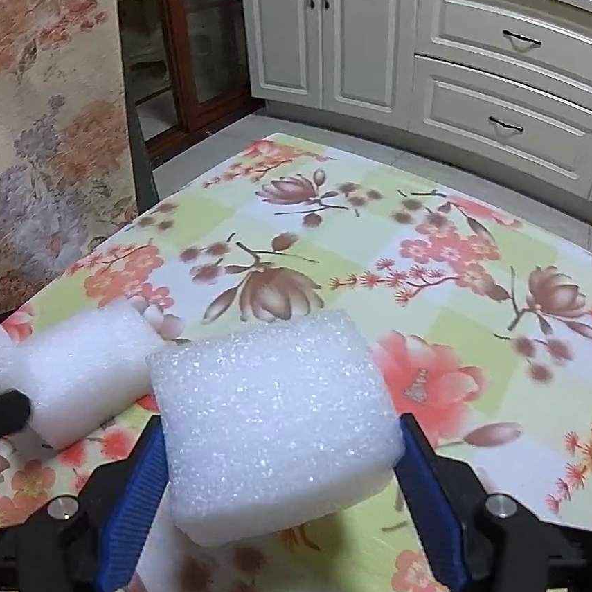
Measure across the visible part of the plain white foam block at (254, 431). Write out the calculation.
Physical size ≈ 6.1 cm
Endpoints: (168, 453), (389, 398)
Size in the image = √((389 - 168)² + (453 - 398)²) = 228 px
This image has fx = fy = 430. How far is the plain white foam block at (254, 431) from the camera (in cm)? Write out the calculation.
Depth = focal length × physical size / size in the image = 430 × 6.1 / 228 = 11.5 cm
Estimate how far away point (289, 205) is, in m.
0.324
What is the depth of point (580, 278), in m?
0.256
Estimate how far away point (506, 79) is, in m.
1.101
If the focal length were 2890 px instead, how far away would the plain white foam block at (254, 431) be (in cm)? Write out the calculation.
Depth = focal length × physical size / size in the image = 2890 × 6.1 / 228 = 77.3 cm
